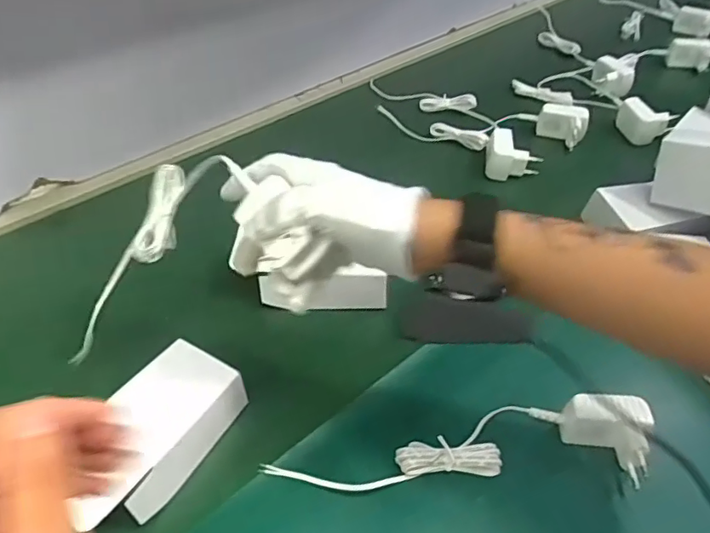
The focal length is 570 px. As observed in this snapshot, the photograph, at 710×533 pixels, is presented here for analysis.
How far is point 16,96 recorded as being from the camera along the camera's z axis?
57.6cm

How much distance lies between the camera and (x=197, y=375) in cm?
43.2

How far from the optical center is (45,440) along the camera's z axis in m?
0.189

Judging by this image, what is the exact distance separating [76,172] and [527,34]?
2.480 ft

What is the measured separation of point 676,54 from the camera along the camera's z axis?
3.186 ft

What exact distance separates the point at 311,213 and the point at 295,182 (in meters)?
0.052

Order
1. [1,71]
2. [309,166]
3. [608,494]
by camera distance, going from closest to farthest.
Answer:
[309,166] < [608,494] < [1,71]

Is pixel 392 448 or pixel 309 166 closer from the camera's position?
pixel 309 166

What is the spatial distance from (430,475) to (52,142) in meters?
0.521

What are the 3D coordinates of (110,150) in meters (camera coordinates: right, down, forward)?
(-0.285, -0.135, 0.666)

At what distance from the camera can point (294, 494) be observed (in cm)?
40.9

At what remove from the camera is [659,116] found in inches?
29.05

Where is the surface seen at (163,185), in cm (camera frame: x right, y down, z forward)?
(-14.3, -6.1, 42.7)

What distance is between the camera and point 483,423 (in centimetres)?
43.5

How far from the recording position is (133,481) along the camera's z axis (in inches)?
14.82

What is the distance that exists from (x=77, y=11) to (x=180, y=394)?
1.346 ft

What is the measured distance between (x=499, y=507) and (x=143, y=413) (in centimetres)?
26.2

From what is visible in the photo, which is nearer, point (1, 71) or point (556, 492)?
point (556, 492)

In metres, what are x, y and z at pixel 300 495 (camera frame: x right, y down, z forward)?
(-0.039, 0.164, 0.408)

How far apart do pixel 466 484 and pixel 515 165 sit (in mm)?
397

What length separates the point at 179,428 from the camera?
403 millimetres

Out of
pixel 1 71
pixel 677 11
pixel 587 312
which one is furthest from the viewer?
pixel 677 11

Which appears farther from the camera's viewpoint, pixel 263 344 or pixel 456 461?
pixel 263 344
